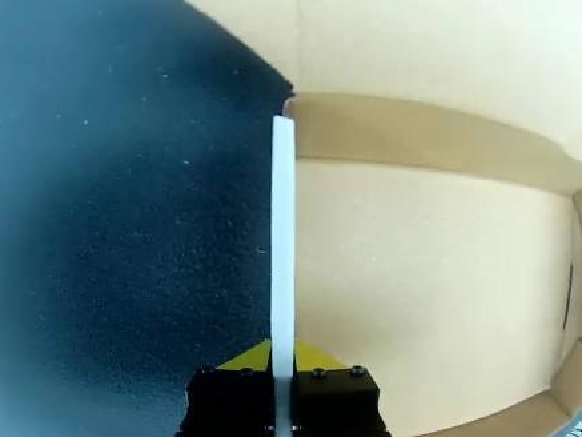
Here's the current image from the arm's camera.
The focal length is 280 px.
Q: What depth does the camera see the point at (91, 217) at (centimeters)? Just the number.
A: 10.5
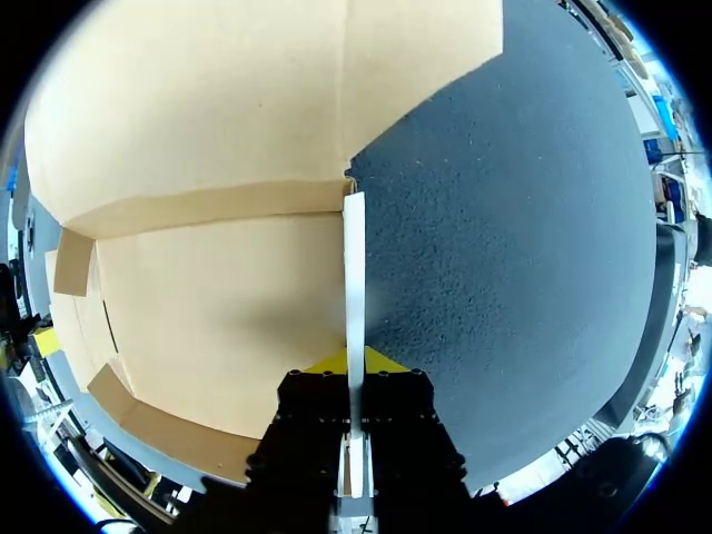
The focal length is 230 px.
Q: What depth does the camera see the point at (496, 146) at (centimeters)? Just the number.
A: 9.7
